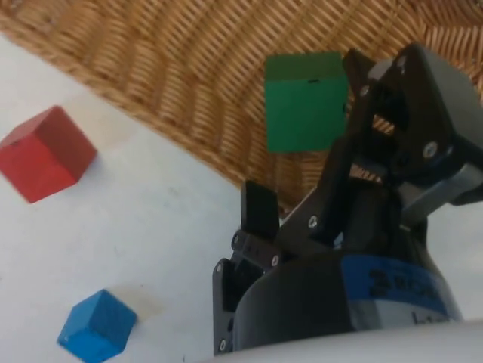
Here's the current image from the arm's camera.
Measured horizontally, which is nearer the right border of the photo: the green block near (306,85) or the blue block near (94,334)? The green block
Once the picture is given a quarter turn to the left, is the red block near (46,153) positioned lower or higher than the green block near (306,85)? Lower
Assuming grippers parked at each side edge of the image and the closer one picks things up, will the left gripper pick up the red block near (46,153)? Yes
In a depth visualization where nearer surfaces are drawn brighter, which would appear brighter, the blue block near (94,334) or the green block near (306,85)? The green block
